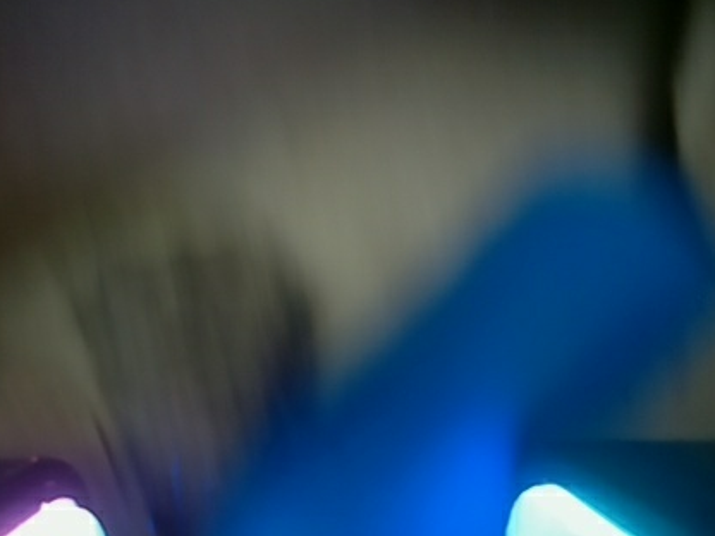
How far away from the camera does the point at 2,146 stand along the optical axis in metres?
0.094

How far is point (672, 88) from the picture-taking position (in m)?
0.107

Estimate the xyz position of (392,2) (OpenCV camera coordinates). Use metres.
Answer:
(0.006, -0.047, 0.103)

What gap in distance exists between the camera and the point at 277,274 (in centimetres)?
9.7

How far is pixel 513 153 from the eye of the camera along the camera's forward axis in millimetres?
103

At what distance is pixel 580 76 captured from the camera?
105mm

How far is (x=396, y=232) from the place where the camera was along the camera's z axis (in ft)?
0.325

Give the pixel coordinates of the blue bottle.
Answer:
(482, 394)

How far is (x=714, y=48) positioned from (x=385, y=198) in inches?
2.66

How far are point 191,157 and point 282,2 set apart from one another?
0.106 feet

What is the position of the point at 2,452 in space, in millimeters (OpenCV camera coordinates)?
(-61, 32, 88)

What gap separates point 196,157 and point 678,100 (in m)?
0.086

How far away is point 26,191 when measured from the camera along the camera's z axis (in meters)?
0.094

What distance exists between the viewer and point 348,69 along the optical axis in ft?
0.333
